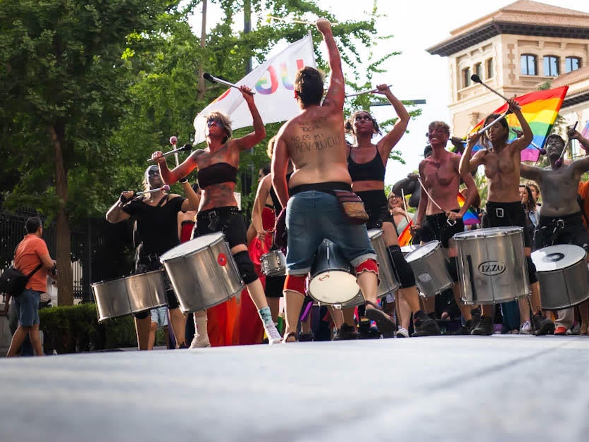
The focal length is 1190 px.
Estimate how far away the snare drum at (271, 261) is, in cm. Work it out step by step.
Opposite edges: (273, 250), (273, 276)
Physical size ≈ 25.6 cm
Size in pixels = 276 - 250 = 26 px
Distance from the camera = focal length · physical size / size in pixels = 1190 · 25.6 / 26 = 1171.7 cm
